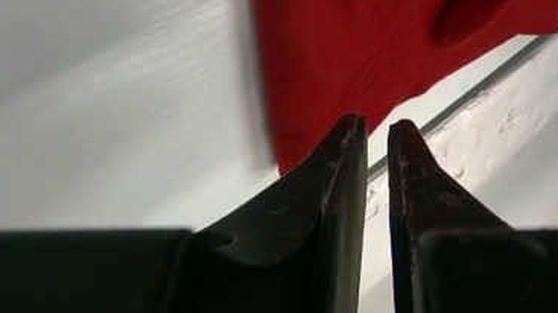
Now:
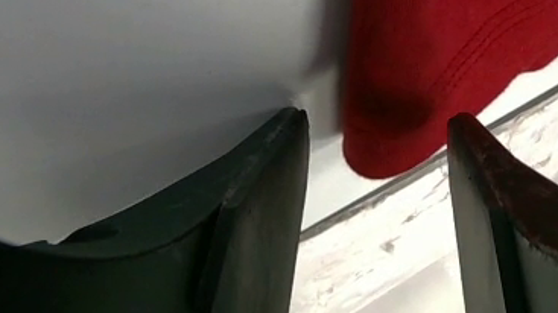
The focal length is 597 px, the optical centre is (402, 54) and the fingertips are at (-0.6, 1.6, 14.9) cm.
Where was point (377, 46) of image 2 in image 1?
[285, 90]
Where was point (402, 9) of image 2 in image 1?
[295, 62]
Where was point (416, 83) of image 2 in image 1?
[320, 113]
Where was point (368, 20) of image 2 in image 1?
[275, 73]
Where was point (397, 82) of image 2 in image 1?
[306, 115]
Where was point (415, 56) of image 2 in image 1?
[314, 94]
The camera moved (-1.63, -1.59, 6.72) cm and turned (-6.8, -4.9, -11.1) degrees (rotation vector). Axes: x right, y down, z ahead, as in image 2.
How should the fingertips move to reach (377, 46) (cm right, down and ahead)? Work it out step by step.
Same point in image 1: (285, 90)
Lens distortion: small
Corrected for the turn = (285, 90) rotated by (6.8, 4.9, 11.1) degrees = (339, 1)
Shift in y = 1 − 46 = -45 px
Pixels from centre = 1 − 54 = -53 px
Depth = (focal length × move down − pixels from centre × move ahead) ÷ shift = (597 × (-1.59) − (-53) × 6.72) ÷ (-45) = (-949.23 − (-356.16)) ÷ (-45) = -593.07 ÷ (-45) = 13.2 cm
Right of the camera = (x − centre x) × depth ÷ focal length = (377 − 402) × 13.2 ÷ 597 = -0.6 cm
Down from the camera = (y − centre y) × depth ÷ focal length = (46 − 54) × 13.2 ÷ 597 = -0.2 cm
From the fingertips = (right, down, depth) − fingertips = (-0.6, -0.2, 13.2) − (-0.6, 1.6, 14.9) = (0.0, -1.8, -1.7) cm
Between the fingers? no
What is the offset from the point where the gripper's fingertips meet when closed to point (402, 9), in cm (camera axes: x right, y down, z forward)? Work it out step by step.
Same point in image 1: (295, 62)
Lens distortion: small
Corrected for the turn = (295, 62) rotated by (6.8, 4.9, 11.1) degrees = (353, -24)
Shift in x = 353 − 402 = -49 px
Pixels from centre = 353 − 402 = -49 px
Depth = (focal length × move right − pixels from centre × move ahead) ÷ shift = (597 × (-1.63) − (-49) × 6.72) ÷ (-49) = (-973.11 − (-329.28)) ÷ (-49) = -643.83 ÷ (-49) = 13.1 cm
Right of the camera = (x − centre x) × depth ÷ focal length = (402 − 402) × 13.1 ÷ 597 = 0.0 cm
Down from the camera = (y − centre y) × depth ÷ focal length = (9 − 54) × 13.1 ÷ 597 = -1.0 cm
From the fingertips = (right, down, depth) − fingertips = (0.0, -1.0, 13.1) − (-0.6, 1.6, 14.9) = (0.6, -2.6, -1.8) cm
Between the fingers? no
